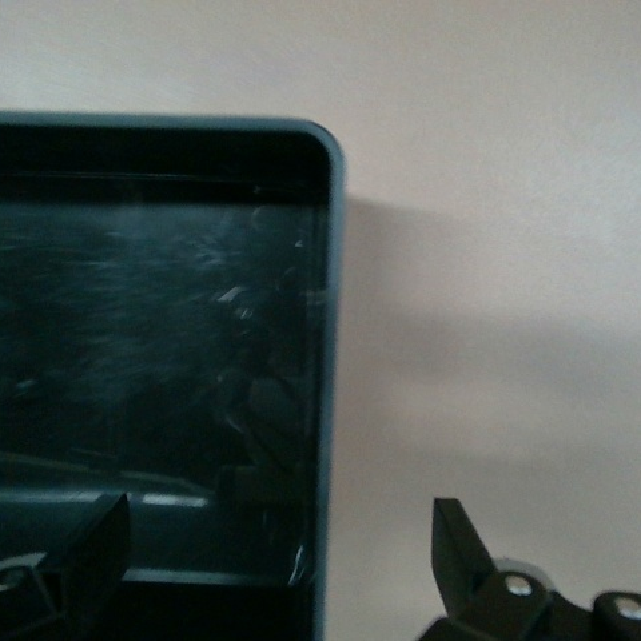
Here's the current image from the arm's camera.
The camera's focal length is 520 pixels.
The forward distance from the fingertips along the gripper's pointing direction to the box seen at [112, 286] is 11.0cm.
The alignment correction needed for the box seen at [112, 286] in the gripper's frame is 9.4cm left and 6.6cm up.
